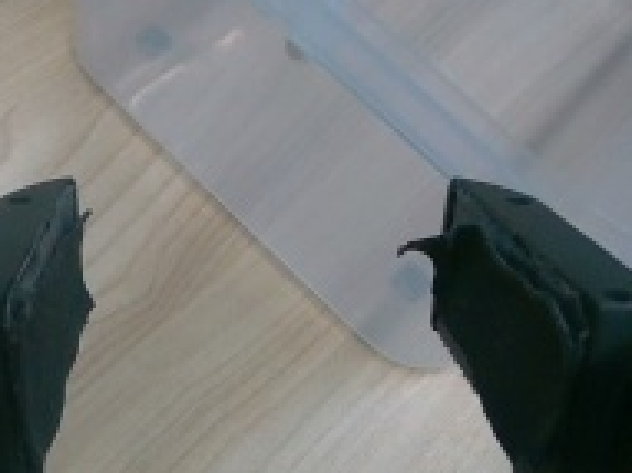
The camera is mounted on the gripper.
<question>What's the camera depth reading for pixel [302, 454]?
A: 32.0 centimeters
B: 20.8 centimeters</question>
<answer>B</answer>
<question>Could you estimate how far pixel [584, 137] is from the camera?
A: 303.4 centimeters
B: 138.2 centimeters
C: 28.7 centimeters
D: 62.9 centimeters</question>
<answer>C</answer>
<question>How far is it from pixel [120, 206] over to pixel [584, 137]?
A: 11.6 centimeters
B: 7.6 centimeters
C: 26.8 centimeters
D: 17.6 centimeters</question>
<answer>D</answer>
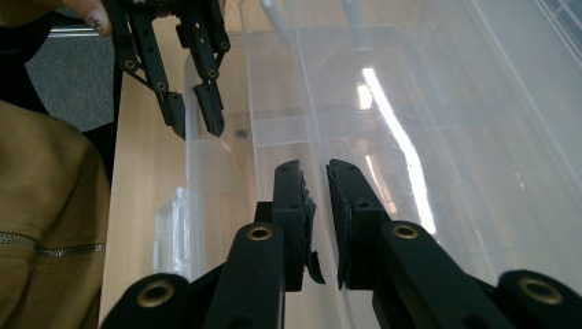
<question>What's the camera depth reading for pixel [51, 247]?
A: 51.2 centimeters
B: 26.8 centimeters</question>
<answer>B</answer>
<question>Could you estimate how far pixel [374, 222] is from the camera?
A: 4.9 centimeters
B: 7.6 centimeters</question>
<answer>B</answer>
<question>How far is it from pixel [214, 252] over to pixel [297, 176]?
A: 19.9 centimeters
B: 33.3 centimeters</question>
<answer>A</answer>
